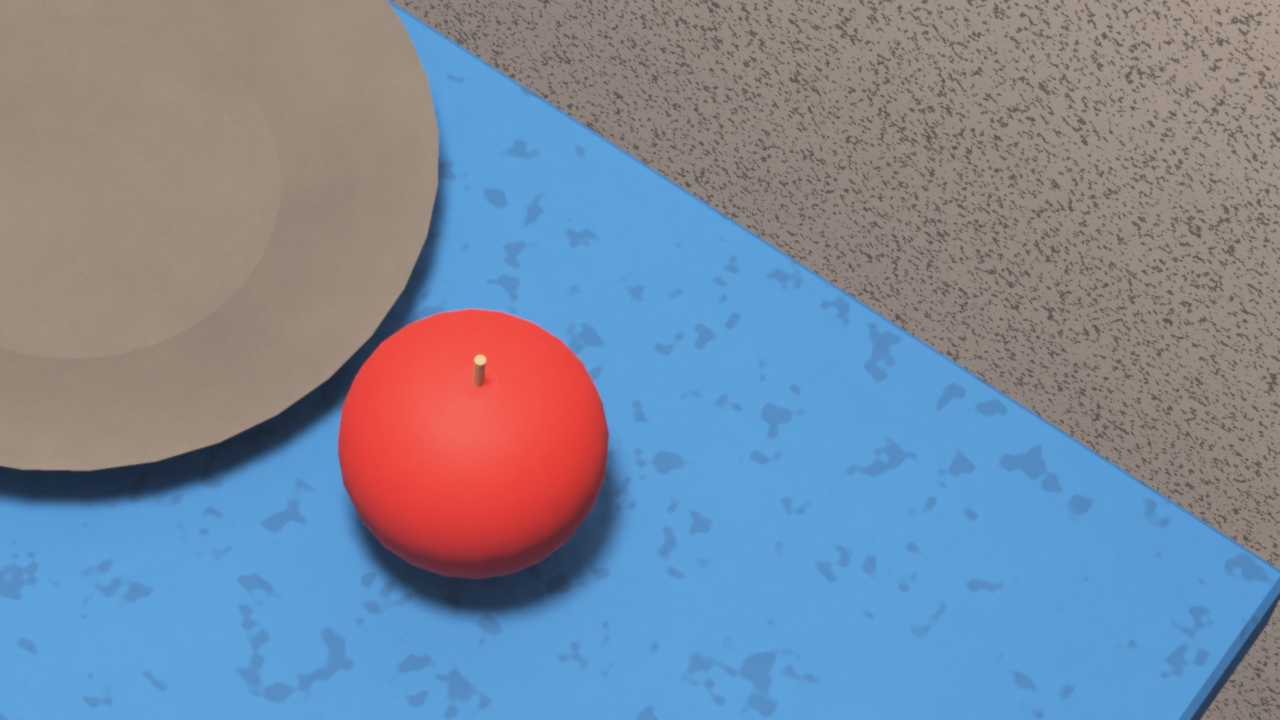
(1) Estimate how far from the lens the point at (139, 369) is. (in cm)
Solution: 91.0
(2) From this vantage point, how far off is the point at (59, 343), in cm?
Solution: 91.5
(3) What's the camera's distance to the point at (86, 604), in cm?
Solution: 88.7
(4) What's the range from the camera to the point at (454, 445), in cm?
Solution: 85.4
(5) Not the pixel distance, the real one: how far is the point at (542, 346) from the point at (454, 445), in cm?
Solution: 3.3
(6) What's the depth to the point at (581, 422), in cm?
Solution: 86.7
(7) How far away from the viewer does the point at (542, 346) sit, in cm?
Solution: 87.1
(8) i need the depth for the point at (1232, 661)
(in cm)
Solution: 90.9
